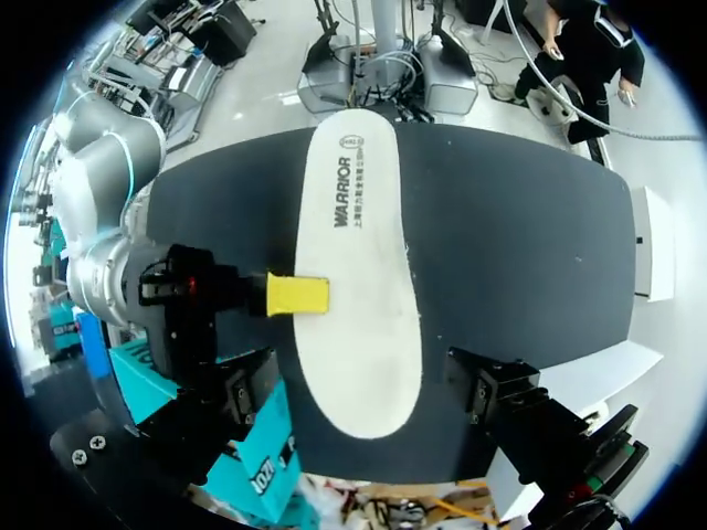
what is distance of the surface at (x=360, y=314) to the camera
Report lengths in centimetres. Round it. Close to 15 cm.
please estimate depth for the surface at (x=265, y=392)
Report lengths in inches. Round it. It's 3 in away.
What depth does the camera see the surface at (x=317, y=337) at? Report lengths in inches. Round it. 6 in or so.
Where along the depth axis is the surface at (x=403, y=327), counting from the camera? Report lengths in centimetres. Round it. I'd say 15 cm.
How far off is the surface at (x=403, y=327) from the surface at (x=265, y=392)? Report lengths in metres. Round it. Just about 0.09 m.
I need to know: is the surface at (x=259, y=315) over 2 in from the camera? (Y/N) Y.
